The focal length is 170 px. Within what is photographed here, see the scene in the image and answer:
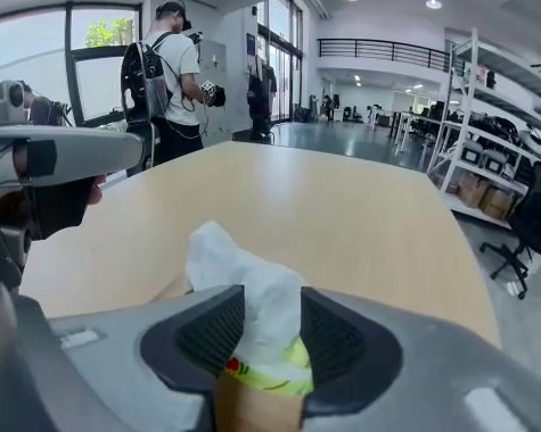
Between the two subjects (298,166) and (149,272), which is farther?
(298,166)

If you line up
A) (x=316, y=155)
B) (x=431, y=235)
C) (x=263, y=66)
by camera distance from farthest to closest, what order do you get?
(x=263, y=66) > (x=316, y=155) > (x=431, y=235)

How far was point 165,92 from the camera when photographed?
2.628 ft

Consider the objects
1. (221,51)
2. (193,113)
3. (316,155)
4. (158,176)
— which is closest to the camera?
(158,176)

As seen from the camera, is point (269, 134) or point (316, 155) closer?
point (316, 155)

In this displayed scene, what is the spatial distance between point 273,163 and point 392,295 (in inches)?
21.00

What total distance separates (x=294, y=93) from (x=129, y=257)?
19.245ft

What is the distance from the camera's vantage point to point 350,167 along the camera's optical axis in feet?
1.875

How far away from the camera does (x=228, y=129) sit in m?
2.206

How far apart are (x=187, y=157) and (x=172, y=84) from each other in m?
0.609

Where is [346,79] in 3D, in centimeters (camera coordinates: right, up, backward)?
(241.8, 430.2, -420.0)

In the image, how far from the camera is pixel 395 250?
253 millimetres

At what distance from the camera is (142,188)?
44.9 cm

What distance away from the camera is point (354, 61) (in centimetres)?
378.2

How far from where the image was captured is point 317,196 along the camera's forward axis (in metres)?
0.410

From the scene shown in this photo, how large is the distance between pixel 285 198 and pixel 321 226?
0.121 m

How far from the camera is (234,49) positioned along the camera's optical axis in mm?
2072

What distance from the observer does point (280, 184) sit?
1.512 feet

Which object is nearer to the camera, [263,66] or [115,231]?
[115,231]

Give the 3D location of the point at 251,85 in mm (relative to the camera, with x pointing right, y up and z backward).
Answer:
(-315, 2035, -2263)

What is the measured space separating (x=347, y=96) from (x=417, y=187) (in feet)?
19.017

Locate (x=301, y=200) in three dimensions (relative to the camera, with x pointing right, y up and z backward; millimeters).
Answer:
(71, 35, -393)

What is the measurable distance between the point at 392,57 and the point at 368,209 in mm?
6469
